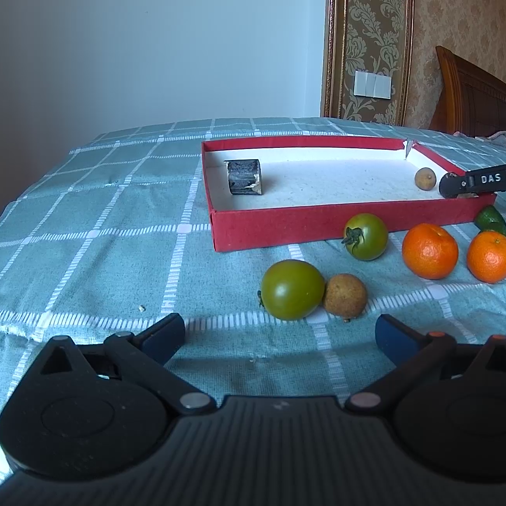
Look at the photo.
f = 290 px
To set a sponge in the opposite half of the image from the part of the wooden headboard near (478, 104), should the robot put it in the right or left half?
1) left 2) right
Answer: 1)
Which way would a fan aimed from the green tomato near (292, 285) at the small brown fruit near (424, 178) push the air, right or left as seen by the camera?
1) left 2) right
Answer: 2)
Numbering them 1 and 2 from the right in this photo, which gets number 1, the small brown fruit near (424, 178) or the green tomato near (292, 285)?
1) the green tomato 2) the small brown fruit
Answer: 2)
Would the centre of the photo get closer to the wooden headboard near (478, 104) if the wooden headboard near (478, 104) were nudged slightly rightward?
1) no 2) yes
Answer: 1)
